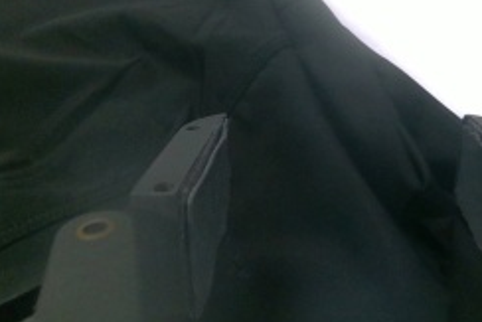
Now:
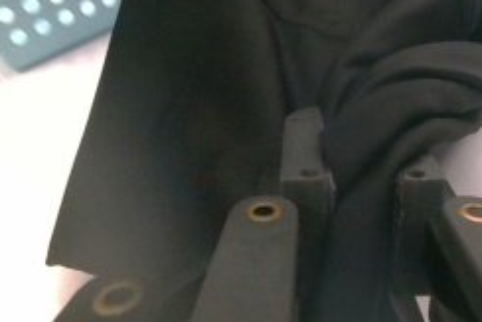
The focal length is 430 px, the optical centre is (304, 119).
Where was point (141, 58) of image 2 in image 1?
out of view
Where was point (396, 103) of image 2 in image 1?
moved
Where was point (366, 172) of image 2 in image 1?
moved
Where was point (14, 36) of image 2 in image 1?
out of view
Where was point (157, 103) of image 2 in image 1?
out of view
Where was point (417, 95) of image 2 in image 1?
moved
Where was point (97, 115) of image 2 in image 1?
out of view
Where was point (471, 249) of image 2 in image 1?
on the gripper
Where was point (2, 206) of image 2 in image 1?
out of view
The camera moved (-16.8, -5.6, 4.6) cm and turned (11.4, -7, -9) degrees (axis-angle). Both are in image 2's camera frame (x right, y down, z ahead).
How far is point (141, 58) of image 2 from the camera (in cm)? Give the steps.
In image 1: out of view, so can't triangulate
Estimated depth: about 17.4 cm
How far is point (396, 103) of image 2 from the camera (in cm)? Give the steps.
In image 1: it moved, so can't triangulate
Estimated depth: about 9.4 cm
